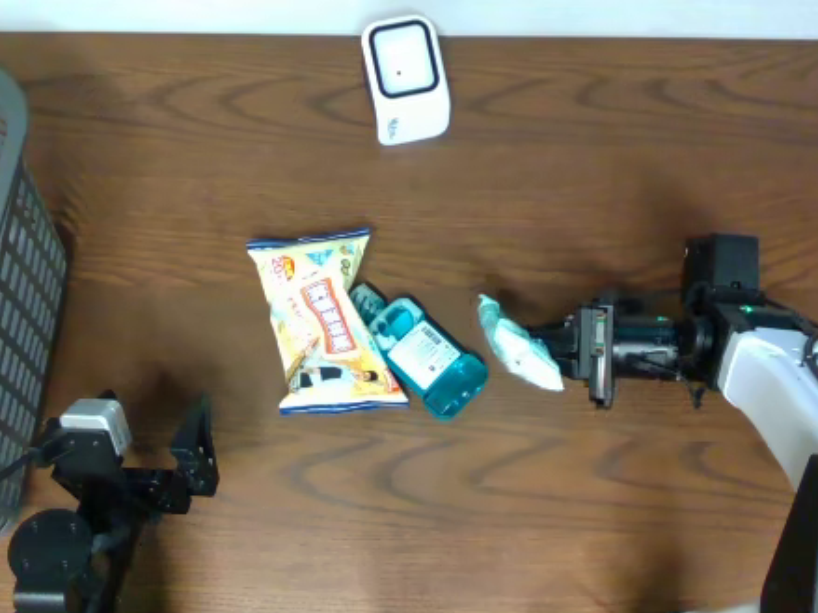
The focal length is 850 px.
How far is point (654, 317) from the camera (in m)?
0.76
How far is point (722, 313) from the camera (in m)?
0.65
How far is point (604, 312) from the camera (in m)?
0.74
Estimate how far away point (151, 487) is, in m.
0.69
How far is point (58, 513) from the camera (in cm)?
60.1
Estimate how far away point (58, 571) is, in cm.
57.9
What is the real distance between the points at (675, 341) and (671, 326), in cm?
2.2
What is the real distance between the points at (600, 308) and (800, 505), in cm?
29.3
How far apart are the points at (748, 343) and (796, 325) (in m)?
0.05
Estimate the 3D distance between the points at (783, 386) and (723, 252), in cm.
18.5
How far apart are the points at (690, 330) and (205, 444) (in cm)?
41.1
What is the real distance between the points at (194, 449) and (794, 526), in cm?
43.1
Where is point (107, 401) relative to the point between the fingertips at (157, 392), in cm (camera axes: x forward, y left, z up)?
0.7, 4.7, -0.9
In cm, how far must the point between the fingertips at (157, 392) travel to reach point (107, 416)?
5.4
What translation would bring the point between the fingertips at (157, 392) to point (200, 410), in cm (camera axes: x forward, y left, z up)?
-3.7, -4.5, -1.4
